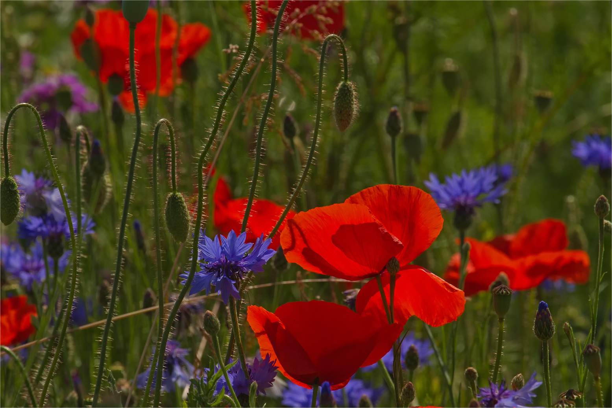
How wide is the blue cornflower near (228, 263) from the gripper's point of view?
Approx. 3.8 centimetres

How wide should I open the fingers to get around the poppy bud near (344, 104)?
Approx. 0.9 centimetres

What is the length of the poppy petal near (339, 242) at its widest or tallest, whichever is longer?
Approx. 4.8 centimetres

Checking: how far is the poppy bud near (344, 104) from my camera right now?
Approx. 41.5 centimetres

